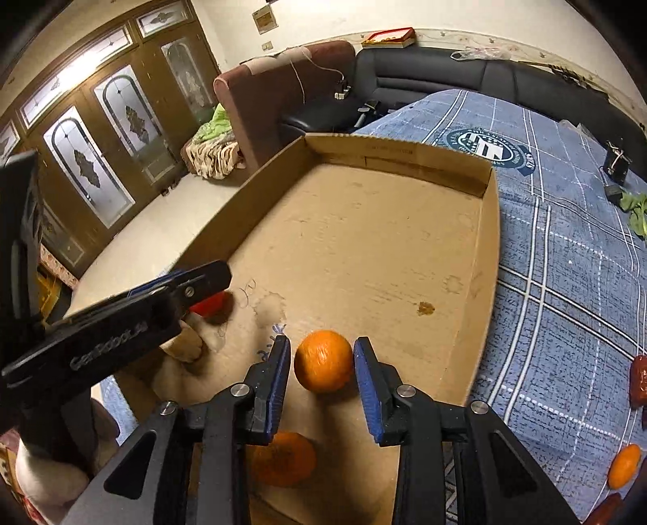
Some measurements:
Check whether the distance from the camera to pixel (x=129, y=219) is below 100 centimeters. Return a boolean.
false
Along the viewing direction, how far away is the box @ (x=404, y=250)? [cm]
17.9 centimeters
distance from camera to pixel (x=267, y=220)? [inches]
9.1 inches
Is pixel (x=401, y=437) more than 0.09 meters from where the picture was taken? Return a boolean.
false
